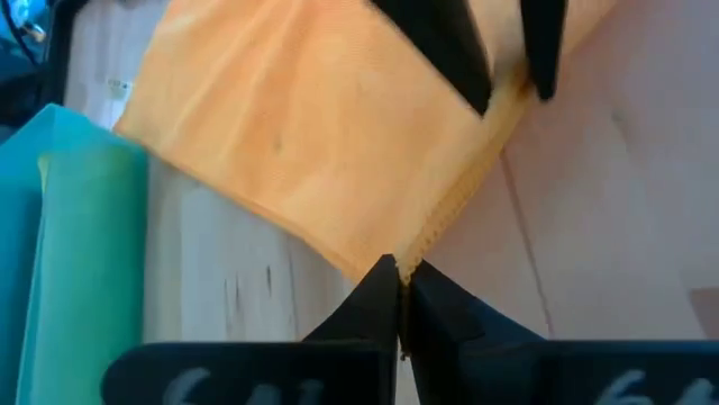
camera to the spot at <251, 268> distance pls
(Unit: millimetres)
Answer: 215
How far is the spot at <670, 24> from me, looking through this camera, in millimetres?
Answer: 130
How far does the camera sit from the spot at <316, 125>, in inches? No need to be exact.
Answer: 8
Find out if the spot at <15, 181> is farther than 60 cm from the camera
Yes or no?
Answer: No.
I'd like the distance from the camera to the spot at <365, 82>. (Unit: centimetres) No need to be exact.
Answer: 19
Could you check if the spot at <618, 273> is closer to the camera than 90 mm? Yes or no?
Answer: No.
